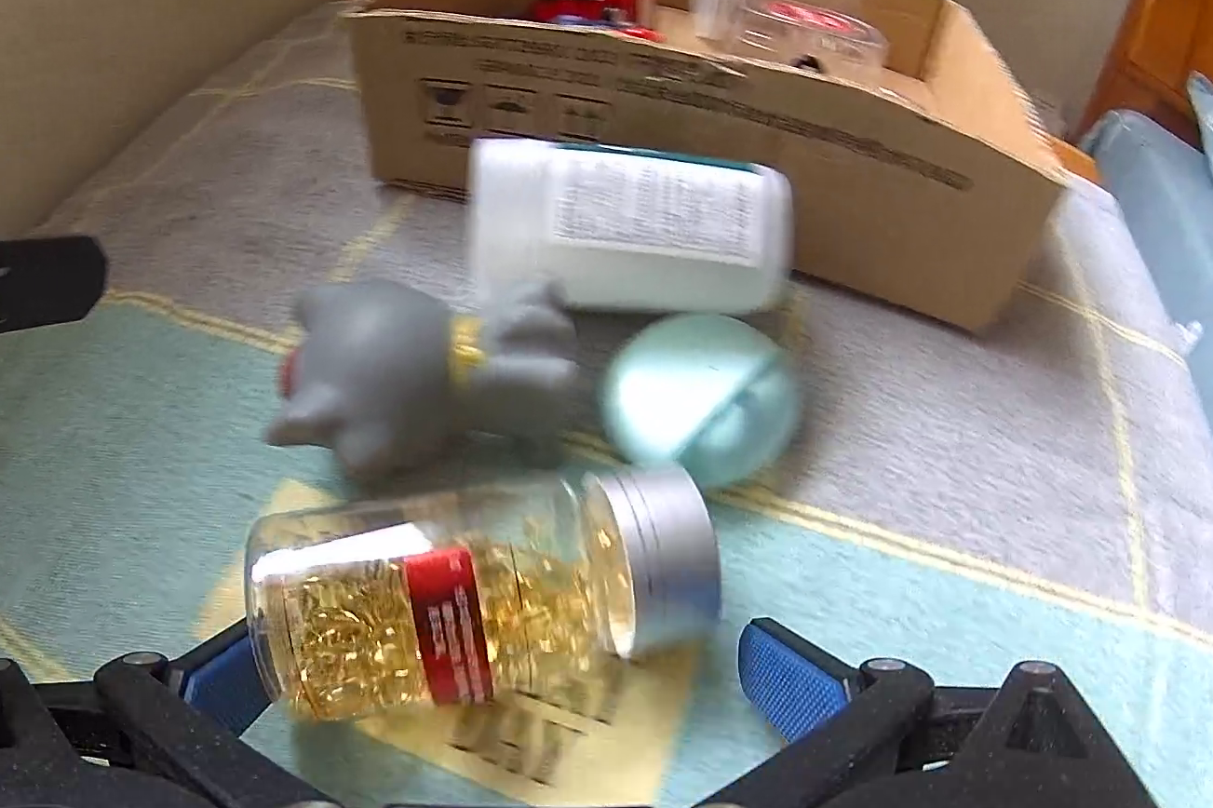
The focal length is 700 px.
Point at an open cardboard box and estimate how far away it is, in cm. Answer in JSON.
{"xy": [692, 99], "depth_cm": 18.9}
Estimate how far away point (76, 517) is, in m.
0.178
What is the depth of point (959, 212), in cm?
18.1
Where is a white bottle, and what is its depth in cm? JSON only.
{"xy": [626, 229], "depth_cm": 16.5}
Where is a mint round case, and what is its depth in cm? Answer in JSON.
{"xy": [701, 397], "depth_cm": 17.5}
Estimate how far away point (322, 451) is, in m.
0.192
